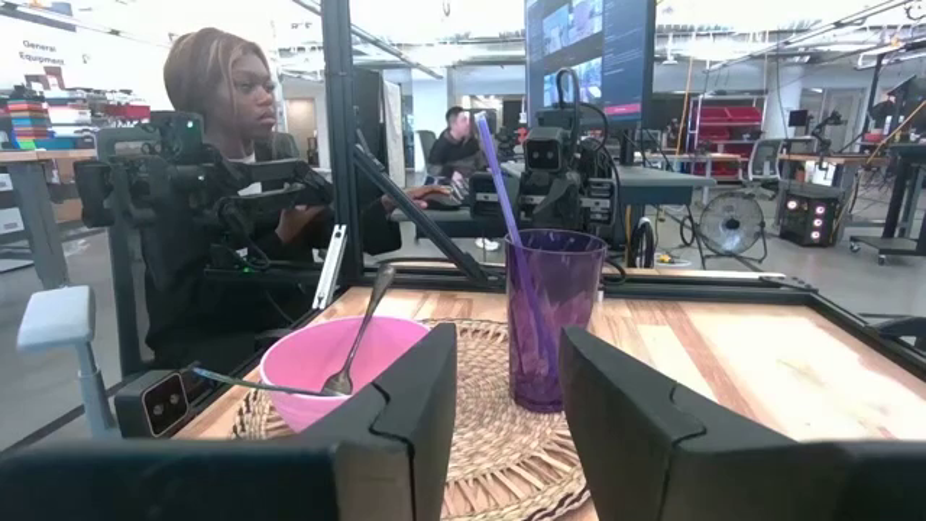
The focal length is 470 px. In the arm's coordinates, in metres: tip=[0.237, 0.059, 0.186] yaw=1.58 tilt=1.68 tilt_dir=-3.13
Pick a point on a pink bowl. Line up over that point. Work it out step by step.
Pink bowl: at (304, 359)
Going straight down, the gripper lands: below the picture
Error right in the picture ≈ -0.160 m
Error up in the picture ≈ 0.292 m
Picture right, in the arm's axes = (cos(yaw), sin(yaw)) = (cos(1.58), sin(1.58)) = (-0.009, 1.000)
Picture up, in the arm's axes = (-sin(yaw), cos(yaw)) = (-1.000, -0.009)
Move = error right × picture right + error up × picture up = -0.160 × (-0.009, 1.000) + 0.292 × (-1.000, -0.009) = (-0.291, -0.163) m
Goal = tip + move = (0.237, 0.059) + (-0.291, -0.163) = (-0.054, -0.104) m
Length of the move = √((-0.291)² + (-0.163)²) = 0.334 m
Lined up before the move (within 0.02 m)? 0.334 ≥ 0.02, so no
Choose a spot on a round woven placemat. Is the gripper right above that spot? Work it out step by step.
Round woven placemat: at (515, 479)
Going straight down, the gripper lands: below the picture
Error right in the picture ≈ 0.027 m
Error up in the picture ≈ 0.199 m
Picture right, in the arm's axes = (cos(yaw), sin(yaw)) = (cos(1.58), sin(1.58)) = (-0.009, 1.000)
Picture up, in the arm's axes = (-sin(yaw), cos(yaw)) = (-1.000, -0.009)
Move = error right × picture right + error up × picture up = 0.027 × (-0.009, 1.000) + 0.199 × (-1.000, -0.009) = (-0.199, 0.025) m
Goal = tip + move = (0.237, 0.059) + (-0.199, 0.025) = (0.038, 0.084) m
Length of the move = √((-0.199)² + 0.025²) = 0.201 m
Lined up (within 0.02 m)? 0.201 ≥ 0.02, so no
